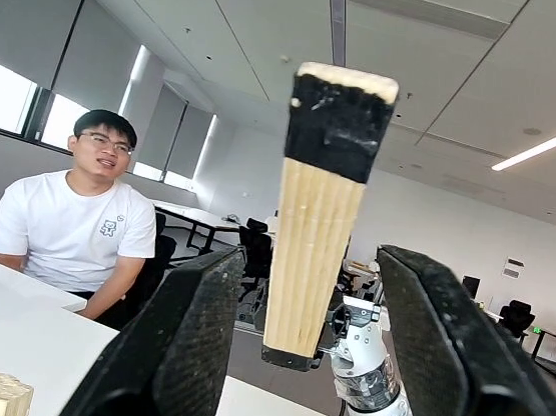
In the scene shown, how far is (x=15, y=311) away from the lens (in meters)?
0.665

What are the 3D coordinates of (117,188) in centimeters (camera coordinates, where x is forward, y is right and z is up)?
(120.3, -59.2, 6.8)

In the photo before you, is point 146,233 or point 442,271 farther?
point 146,233

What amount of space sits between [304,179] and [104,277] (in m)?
1.283

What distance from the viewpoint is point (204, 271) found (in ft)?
0.236

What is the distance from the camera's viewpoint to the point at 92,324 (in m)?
0.709

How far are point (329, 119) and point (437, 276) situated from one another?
0.170 ft

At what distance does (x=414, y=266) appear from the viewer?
2.82 inches

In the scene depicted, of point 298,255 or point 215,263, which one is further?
point 298,255

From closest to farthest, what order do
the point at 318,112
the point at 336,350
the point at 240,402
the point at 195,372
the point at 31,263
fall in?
the point at 195,372 → the point at 318,112 → the point at 336,350 → the point at 240,402 → the point at 31,263

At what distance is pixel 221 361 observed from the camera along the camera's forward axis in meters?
0.077

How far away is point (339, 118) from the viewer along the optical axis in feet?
0.287

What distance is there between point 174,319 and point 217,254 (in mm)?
29

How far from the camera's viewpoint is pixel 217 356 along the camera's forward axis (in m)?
0.074

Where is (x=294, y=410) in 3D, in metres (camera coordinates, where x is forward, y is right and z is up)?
(0.593, 0.032, -0.416)

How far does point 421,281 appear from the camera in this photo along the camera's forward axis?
66mm

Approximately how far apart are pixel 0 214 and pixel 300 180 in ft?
4.391

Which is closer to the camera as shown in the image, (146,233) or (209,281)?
(209,281)

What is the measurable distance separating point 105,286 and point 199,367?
1253 millimetres

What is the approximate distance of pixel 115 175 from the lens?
1141 millimetres

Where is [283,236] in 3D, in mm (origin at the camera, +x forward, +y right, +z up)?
(107, 2, -10)

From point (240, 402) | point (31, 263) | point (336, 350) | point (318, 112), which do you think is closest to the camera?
point (318, 112)

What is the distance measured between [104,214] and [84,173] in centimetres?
15.0
